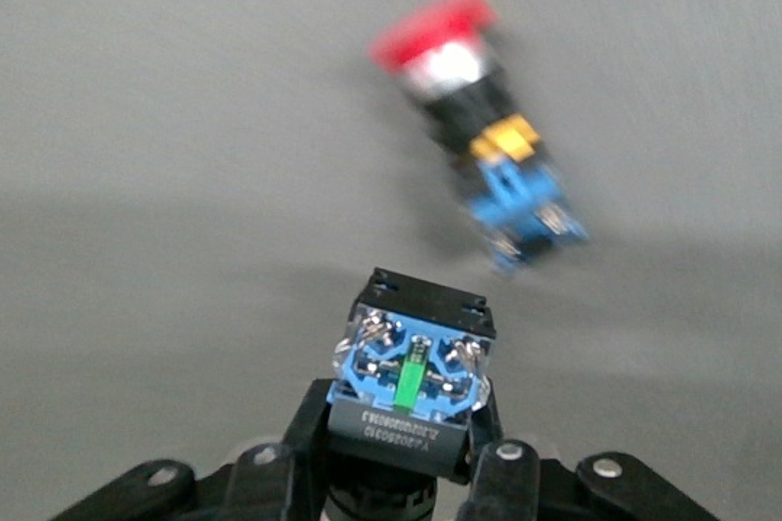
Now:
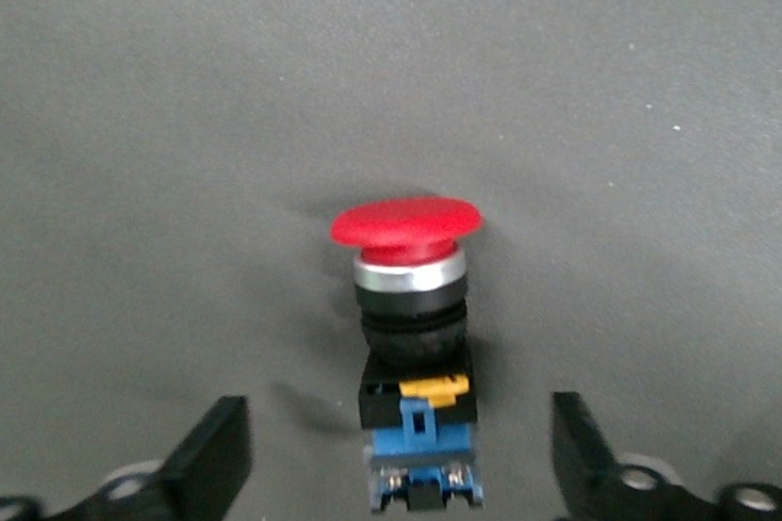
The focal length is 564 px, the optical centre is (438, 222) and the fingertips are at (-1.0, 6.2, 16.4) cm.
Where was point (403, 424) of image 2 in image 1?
[493, 190]
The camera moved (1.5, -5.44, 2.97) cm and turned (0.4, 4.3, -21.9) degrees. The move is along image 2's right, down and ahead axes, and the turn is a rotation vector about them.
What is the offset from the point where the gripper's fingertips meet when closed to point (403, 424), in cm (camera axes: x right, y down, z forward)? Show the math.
In image 1: (493, 190)
Lens distortion: small
Without the rotation = (493, 190) rotated by (-0.4, -4.3, 21.9) degrees = (459, 209)
Shift in y = 209 − 424 = -215 px
Pixels from centre = 209 − 222 = -13 px
Depth = (focal length × move down − pixels from centre × move ahead) ÷ shift = (564 × (-5.44) − (-13) × 2.97) ÷ (-215) = (-3068.16 − (-38.61)) ÷ (-215) = -3029.55 ÷ (-215) = 14.1 cm
Right of the camera = (x − centre x) × depth ÷ focal length = (403 − 438) × 14.1 ÷ 564 = -0.9 cm
Down from the camera = (y − centre y) × depth ÷ focal length = (424 − 222) × 14.1 ÷ 564 = 5.0 cm
Offset = (right, down, depth) − fingertips = (-0.9, 5.0, 14.1) − (-1.0, 6.2, 16.4) = (0.1, -1.2, -2.3) cm
Between the fingers? maybe
